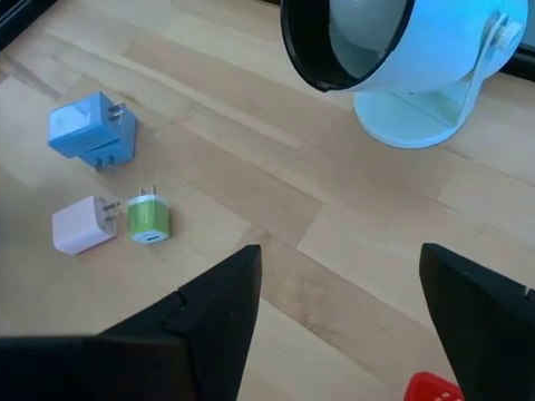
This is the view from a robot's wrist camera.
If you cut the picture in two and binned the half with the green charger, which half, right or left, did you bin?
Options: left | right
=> left
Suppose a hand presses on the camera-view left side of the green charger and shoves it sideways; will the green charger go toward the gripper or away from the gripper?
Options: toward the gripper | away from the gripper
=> toward the gripper
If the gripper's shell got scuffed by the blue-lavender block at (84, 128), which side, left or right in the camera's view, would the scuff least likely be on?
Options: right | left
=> right
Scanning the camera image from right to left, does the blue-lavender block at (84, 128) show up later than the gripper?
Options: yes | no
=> yes
